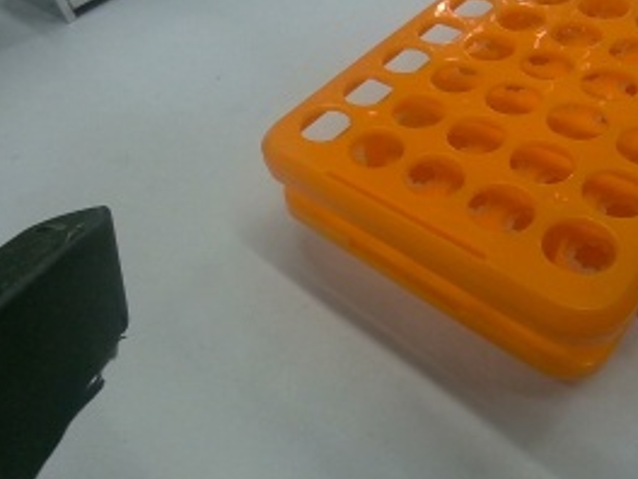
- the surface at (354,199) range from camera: 0.16 m
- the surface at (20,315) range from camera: 0.06 m
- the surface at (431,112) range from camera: 0.18 m
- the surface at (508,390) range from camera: 0.16 m
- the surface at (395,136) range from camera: 0.17 m
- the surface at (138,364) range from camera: 0.19 m
